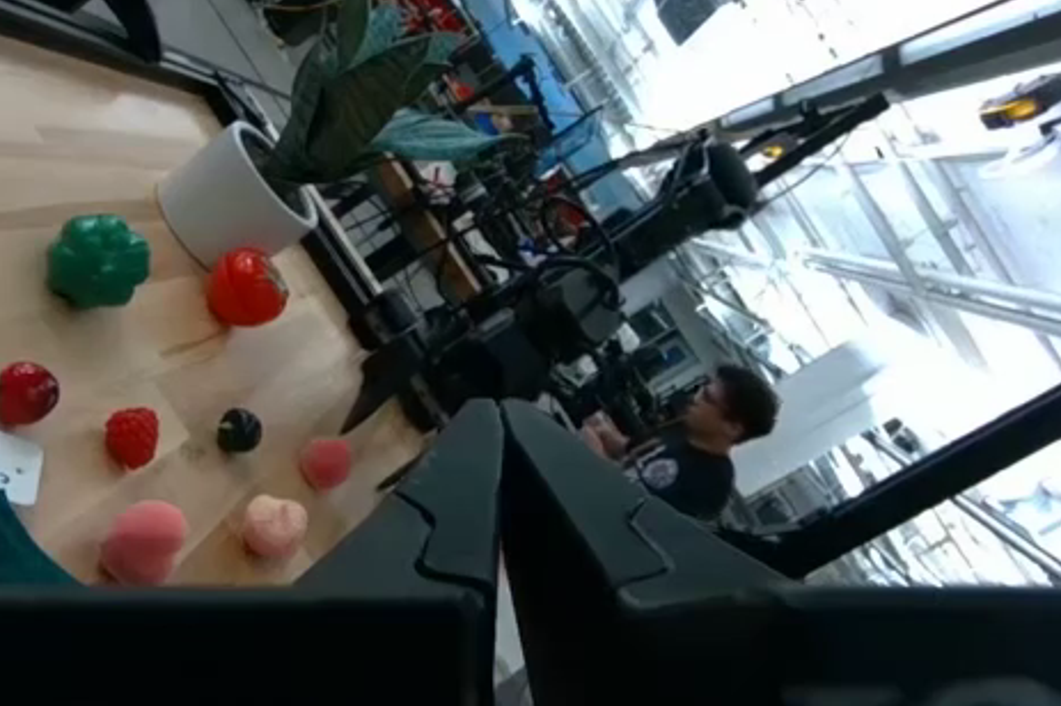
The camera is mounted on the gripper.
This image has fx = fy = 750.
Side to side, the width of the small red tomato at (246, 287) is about 2.0 inches.
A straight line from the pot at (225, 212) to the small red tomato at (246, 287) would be 2.4 inches long.
